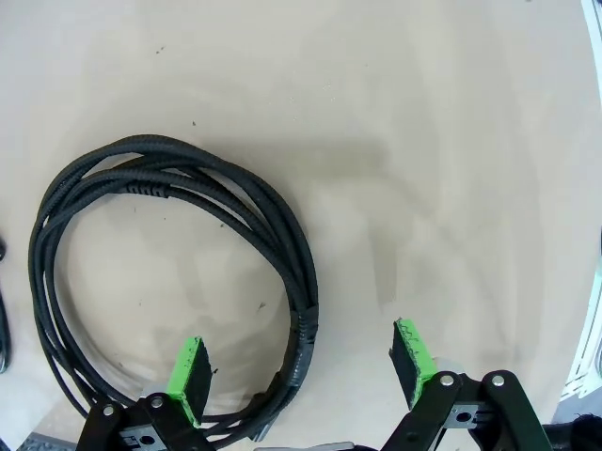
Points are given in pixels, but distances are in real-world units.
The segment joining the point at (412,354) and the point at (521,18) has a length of 16 cm.
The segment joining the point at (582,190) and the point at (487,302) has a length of 9 cm.
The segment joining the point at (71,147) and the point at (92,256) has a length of 6 cm.
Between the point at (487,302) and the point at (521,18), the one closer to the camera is the point at (521,18).
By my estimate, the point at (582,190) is 14 cm from the camera.
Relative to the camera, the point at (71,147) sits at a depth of 14 cm.
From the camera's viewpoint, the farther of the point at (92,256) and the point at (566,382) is the point at (566,382).
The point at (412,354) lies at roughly 11 cm from the camera.
